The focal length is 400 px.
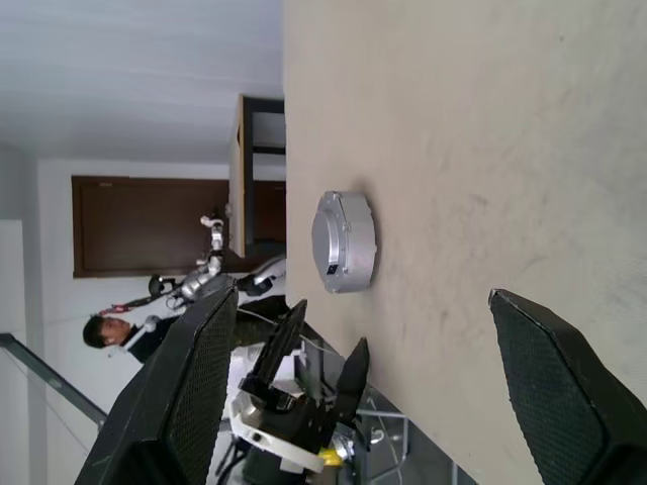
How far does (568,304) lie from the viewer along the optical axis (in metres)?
0.153

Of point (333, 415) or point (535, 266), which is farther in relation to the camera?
point (333, 415)

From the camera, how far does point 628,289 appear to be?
129mm

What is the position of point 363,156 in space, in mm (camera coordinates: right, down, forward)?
(41, -75, 347)

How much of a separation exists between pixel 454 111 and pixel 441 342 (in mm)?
137

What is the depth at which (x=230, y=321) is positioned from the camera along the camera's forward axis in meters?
0.097

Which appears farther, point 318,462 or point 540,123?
point 318,462

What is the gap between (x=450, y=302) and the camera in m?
0.232

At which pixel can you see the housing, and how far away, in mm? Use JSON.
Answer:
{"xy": [344, 244], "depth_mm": 322}

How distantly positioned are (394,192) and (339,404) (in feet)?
0.568

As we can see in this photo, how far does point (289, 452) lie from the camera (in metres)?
0.268

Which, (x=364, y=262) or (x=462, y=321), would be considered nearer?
(x=462, y=321)

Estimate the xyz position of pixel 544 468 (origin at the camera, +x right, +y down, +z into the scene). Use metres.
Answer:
(0.044, 0.044, 0.076)

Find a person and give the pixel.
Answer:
[106,331]

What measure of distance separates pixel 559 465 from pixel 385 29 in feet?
0.988

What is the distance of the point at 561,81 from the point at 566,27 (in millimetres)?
19

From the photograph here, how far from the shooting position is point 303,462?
270 millimetres

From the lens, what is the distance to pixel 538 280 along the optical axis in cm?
16.8

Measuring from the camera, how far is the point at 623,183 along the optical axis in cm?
13.0
